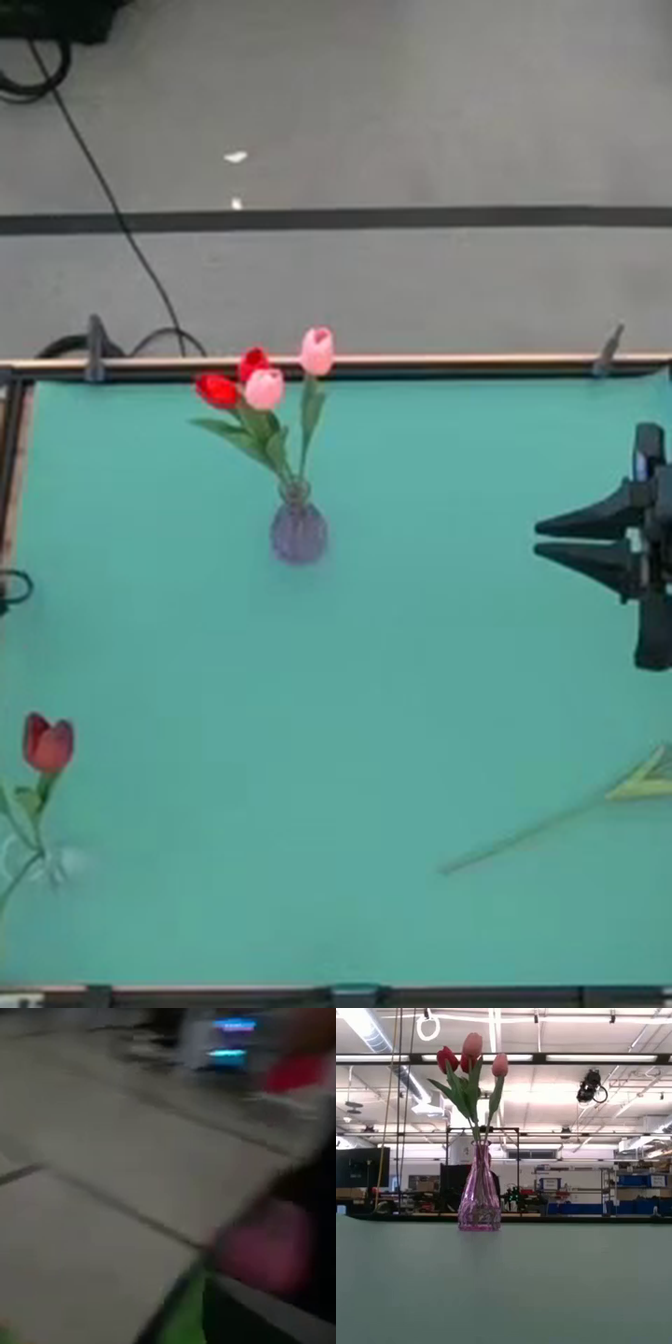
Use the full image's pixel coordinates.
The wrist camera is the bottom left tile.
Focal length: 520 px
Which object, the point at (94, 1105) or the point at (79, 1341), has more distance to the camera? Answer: The point at (94, 1105).
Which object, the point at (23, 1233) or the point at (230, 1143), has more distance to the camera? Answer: The point at (230, 1143).
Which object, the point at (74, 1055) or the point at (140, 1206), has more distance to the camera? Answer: The point at (74, 1055).
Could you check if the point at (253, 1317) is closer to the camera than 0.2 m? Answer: Yes.
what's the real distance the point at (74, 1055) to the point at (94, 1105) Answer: 1.05 m.
